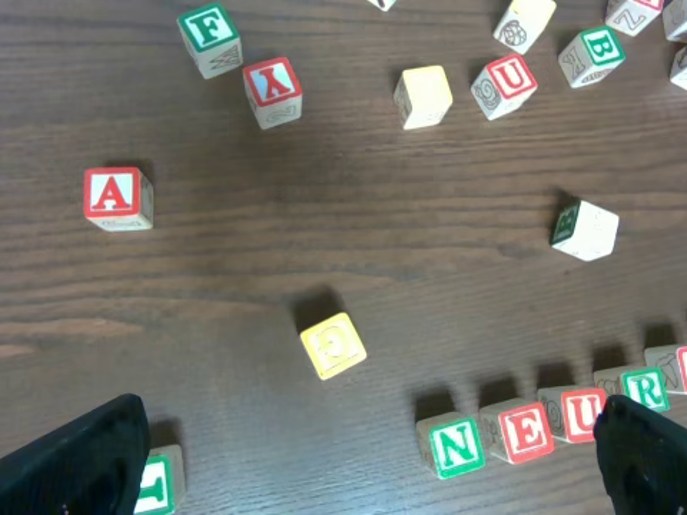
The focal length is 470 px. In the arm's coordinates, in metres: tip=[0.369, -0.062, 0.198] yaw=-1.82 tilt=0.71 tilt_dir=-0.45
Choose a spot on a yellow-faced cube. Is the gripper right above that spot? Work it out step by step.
Yellow-faced cube: pixel (334, 348)
Where the gripper would land: (307, 387)
Offset right in the picture ≈ 0.013 m
Offset up in the picture ≈ 0.024 m
Picture right, in the arm's axes = (cos(yaw), sin(yaw)) = (cos(-1.82), sin(-1.82)) = (-0.247, -0.969)
Picture up, in the arm's axes = (-sin(yaw), cos(yaw)) = (0.969, -0.247)
Move = offset right · picture right + offset up · picture up = 0.013 · (-0.247, -0.969) + 0.024 · (0.969, -0.247) = (0.020, -0.019) m
New position = tip + move = (0.369, -0.062) + (0.020, -0.019) = (0.389, -0.081) m
Distance to move = √(0.020² + (-0.019)²) = 0.028 m
Lined up (within 0.02 m)? 0.028 ≥ 0.02, so no
